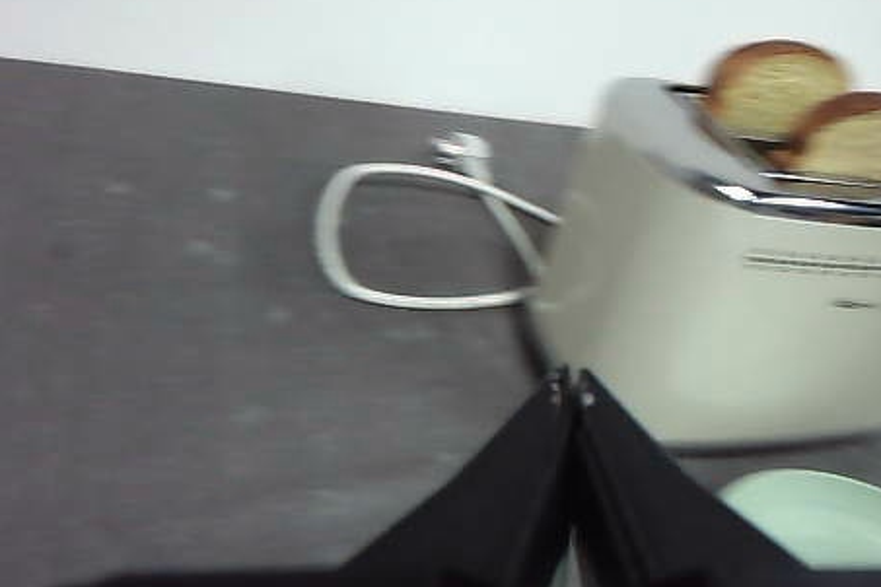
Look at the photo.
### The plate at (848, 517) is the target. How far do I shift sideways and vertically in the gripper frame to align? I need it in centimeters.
Right: 15.4 centimeters, down: 25.5 centimeters

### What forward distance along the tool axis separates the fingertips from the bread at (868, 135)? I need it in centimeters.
32.9 centimeters

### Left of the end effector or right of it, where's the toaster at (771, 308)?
Right

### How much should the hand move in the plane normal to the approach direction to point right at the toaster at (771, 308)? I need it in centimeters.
Right: 10.3 centimeters, down: 13.0 centimeters

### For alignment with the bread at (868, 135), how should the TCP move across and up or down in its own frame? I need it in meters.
Right: 0.154 meters, down: 0.047 meters

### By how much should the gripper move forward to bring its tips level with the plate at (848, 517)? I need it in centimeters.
28.7 centimeters

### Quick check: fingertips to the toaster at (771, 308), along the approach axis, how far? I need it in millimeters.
295 millimeters

